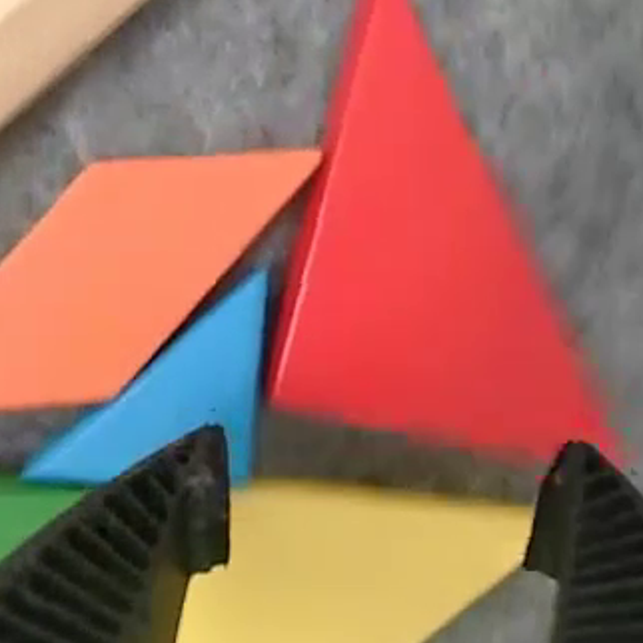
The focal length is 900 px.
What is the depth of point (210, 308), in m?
0.145
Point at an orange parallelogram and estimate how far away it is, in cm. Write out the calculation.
Position in the image: (102, 286)
Edge pixels: (31, 229), (160, 345)
Size in the image = sqrt((160 - 31)**2 + (345 - 229)**2) = 173 px
True size ~ 2.6 cm
Depth = focal length * true size / size in the image = 900 * 2.6 / 173 = 13.5 cm
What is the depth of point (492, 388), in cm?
15.6
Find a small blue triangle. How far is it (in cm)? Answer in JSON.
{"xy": [170, 406], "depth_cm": 14.0}
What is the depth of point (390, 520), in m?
0.153
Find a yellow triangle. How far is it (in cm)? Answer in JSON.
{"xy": [310, 604], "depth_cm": 15.2}
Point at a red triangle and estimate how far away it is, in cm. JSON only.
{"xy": [410, 286], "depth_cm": 14.8}
